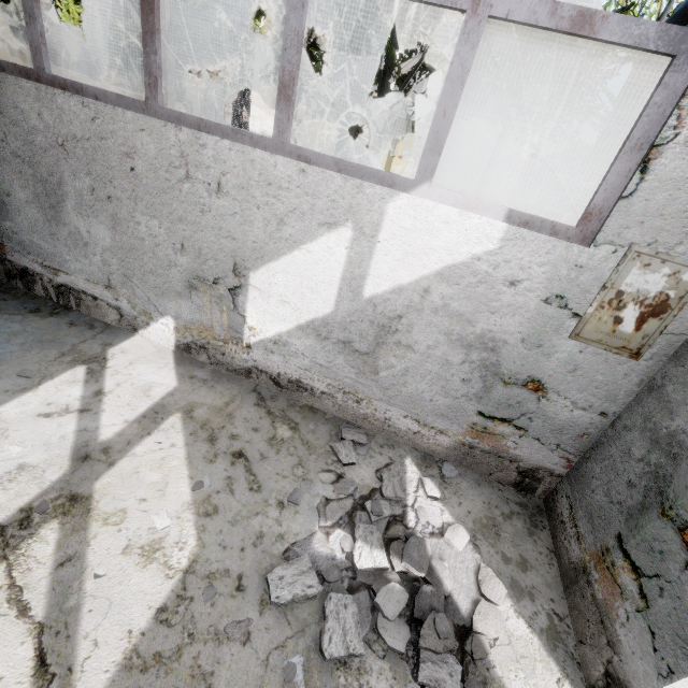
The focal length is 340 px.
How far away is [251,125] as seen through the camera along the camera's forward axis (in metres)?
24.6

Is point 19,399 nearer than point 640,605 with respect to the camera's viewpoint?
No

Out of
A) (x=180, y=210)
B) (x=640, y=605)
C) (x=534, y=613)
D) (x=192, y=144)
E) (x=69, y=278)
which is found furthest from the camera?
(x=69, y=278)

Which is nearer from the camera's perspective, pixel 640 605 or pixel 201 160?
pixel 640 605

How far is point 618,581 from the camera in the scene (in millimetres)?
2547

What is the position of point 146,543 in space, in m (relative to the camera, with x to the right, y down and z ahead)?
(-1.49, 1.51, 2.60)

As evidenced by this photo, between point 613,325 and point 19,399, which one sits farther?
point 19,399

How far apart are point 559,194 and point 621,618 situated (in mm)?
50778

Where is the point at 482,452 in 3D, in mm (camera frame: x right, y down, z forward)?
(1536, 1201, 3824)

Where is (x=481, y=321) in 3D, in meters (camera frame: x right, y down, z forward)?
(1.27, -0.20, 3.18)

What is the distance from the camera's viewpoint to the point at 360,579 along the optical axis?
2725 millimetres

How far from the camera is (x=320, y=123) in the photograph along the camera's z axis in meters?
22.2

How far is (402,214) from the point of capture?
2.96m

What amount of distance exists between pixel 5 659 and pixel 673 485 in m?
4.32

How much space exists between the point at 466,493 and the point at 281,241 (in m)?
3.27

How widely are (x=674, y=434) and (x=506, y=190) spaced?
2331cm

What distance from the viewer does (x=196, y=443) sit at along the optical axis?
3.43 meters

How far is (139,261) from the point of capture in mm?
4051

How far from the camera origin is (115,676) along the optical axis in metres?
2.00

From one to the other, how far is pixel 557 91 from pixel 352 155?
1522 inches

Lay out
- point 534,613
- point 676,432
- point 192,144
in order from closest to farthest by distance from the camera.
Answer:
point 676,432, point 534,613, point 192,144

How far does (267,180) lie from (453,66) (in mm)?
1718

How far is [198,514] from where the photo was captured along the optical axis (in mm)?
2865
